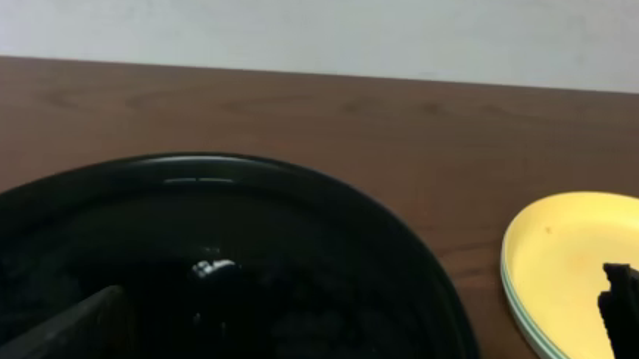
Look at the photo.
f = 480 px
Is the round black tray at (x=326, y=328) less than 35 cm away from the gripper tips or not? Yes
Which way must you shift to be aligned with the yellow plate at (x=577, y=231): left or right? right
how far in front of the tool tip is the yellow plate at (x=577, y=231), along the approach
Measure in centimetres. Leave out the unit. 23.6
